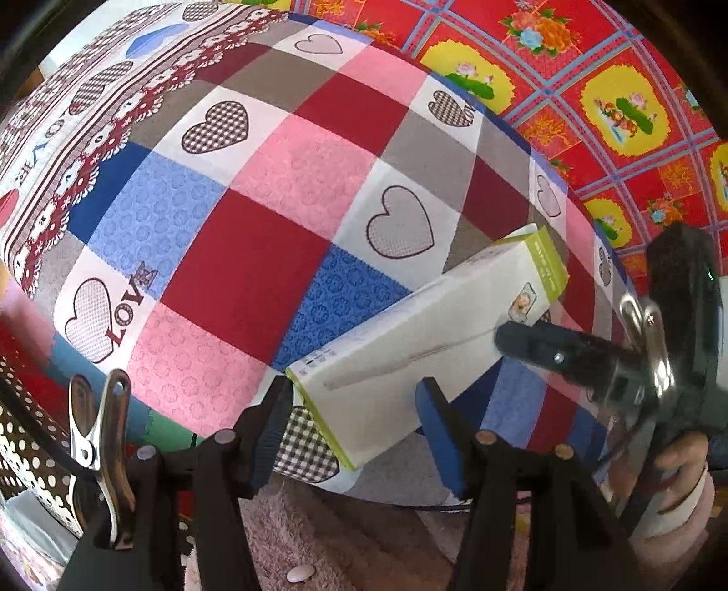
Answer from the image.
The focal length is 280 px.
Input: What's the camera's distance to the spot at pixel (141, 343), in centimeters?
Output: Approximately 12.0 centimeters.
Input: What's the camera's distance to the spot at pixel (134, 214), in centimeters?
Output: Approximately 12.6 centimeters.
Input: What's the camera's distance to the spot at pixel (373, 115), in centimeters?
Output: Approximately 18.2 centimeters.
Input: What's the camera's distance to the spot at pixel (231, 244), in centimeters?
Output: Approximately 14.3 centimeters.
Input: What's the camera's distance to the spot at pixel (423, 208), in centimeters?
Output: Approximately 18.1 centimeters.
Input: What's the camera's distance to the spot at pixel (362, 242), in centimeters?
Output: Approximately 16.5 centimeters.
